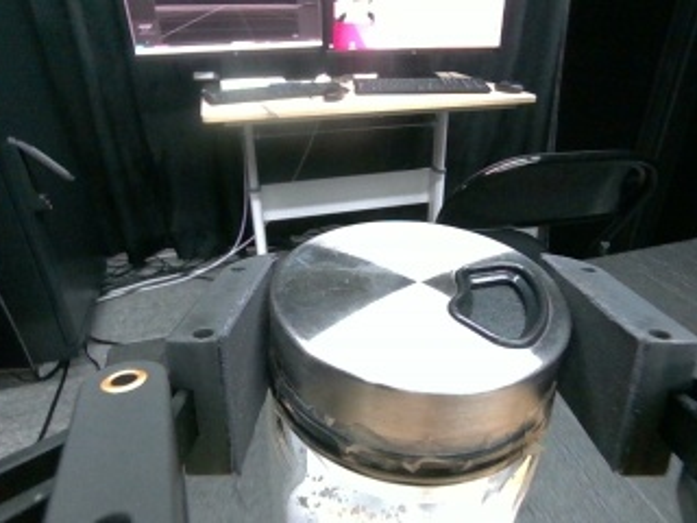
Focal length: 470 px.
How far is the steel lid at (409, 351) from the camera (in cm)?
7.5
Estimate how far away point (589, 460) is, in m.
0.224
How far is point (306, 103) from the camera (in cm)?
138.1
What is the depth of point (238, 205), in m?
1.936
